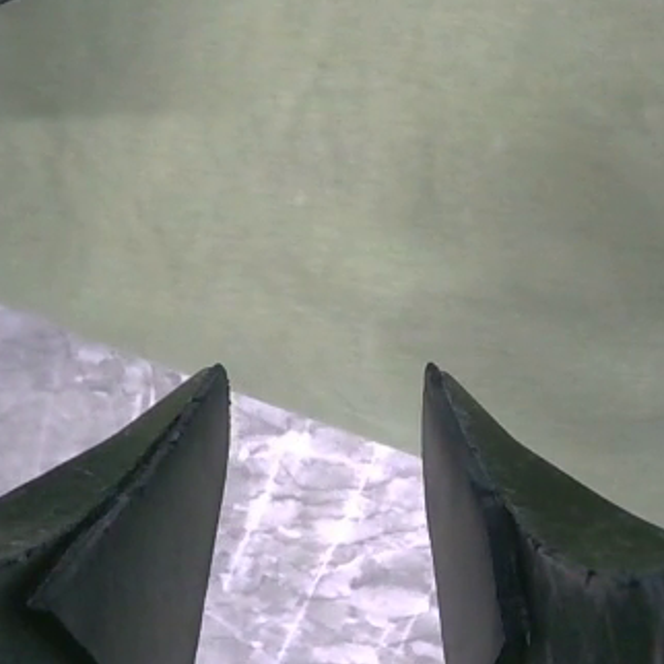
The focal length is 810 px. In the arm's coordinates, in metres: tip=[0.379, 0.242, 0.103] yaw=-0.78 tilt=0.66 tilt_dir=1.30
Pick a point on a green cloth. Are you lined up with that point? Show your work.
Green cloth: pixel (584, 106)
Going straight down, the gripper lands at: (448, 265)
Offset right in the image ≈ 0.033 m
Offset up in the image ≈ 0.046 m
Image right, in the arm's axes = (cos(yaw), sin(yaw)) = (cos(-0.78), sin(-0.78)) = (0.711, -0.703)
Image up, in the arm's axes = (-sin(yaw), cos(yaw)) = (0.703, 0.711)
Move = offset right · image right + offset up · image up = 0.033 · (0.711, -0.703) + 0.046 · (0.703, 0.711) = (0.056, 0.010) m
Target = tip + move = (0.379, 0.242) + (0.056, 0.010) = (0.435, 0.252) m
Length of the move = √(0.056² + 0.010²) = 0.057 m
Lined up (within 0.02 m)? 0.057 ≥ 0.02, so no
